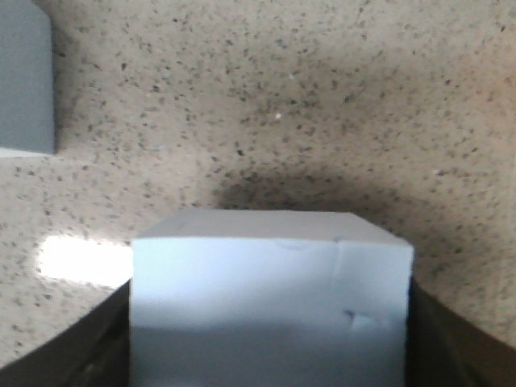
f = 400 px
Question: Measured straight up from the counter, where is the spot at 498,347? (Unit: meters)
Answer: Its height is 0.099 m.

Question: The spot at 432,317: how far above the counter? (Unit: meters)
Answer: It's 0.091 m up.

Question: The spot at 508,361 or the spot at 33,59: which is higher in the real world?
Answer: It's the spot at 508,361.

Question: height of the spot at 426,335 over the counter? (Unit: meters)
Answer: Its height is 0.090 m.

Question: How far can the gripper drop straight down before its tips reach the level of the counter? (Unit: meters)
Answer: The drop is 0.053 m.

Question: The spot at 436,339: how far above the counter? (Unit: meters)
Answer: It's 0.095 m up.

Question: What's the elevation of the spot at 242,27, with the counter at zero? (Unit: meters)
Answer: It's 0.000 m up.

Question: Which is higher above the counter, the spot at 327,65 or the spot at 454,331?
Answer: The spot at 454,331 is higher.

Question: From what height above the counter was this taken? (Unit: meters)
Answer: It's 0.170 m up.

